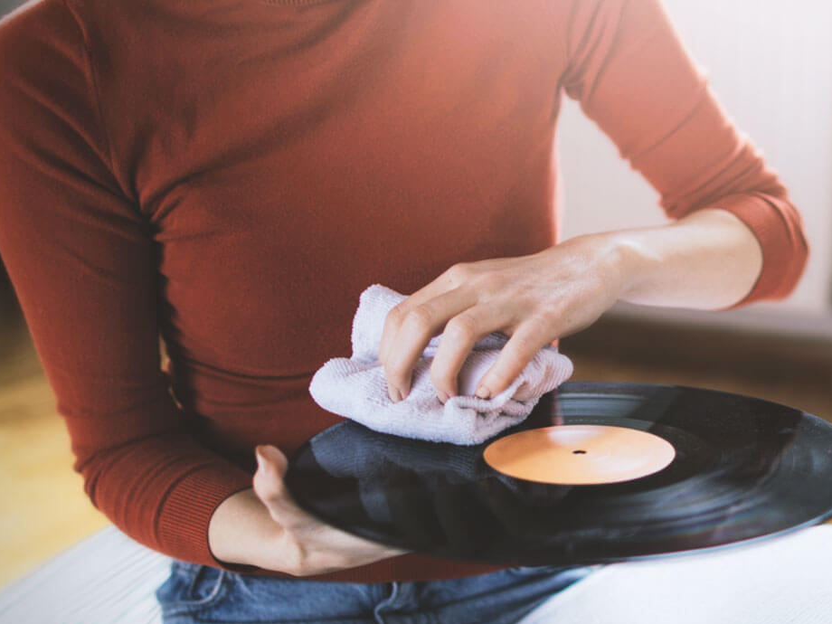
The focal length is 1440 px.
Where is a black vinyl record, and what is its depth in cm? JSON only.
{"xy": [609, 518], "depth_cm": 68.2}
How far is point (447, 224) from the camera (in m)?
0.923
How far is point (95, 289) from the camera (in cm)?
87.6
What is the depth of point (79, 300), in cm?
87.2
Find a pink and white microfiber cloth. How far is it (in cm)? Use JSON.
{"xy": [422, 401], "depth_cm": 76.1}
